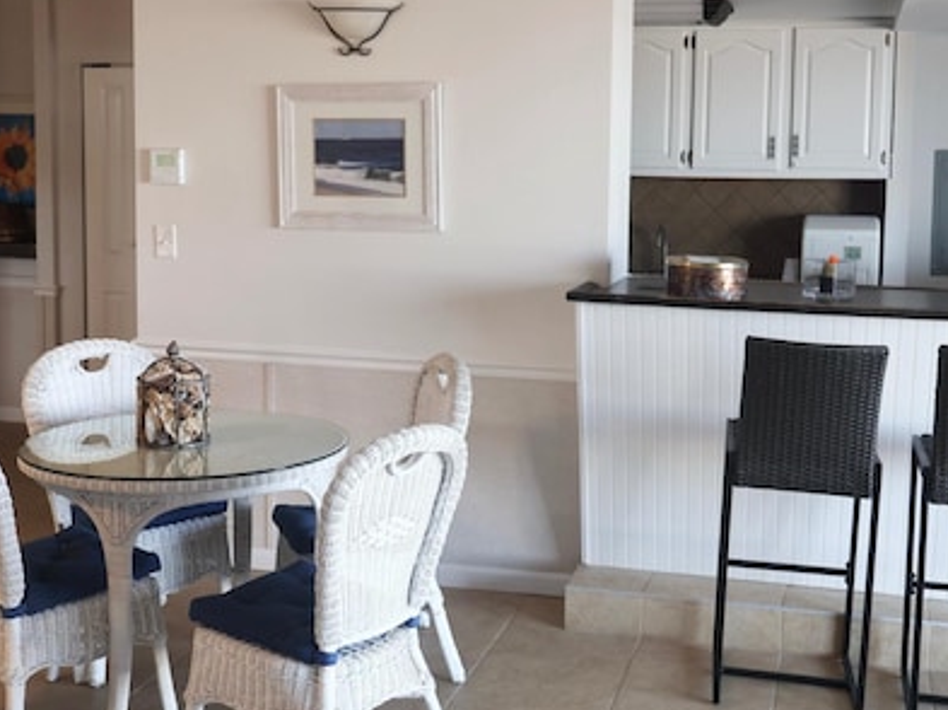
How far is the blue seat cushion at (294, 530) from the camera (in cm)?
344.9
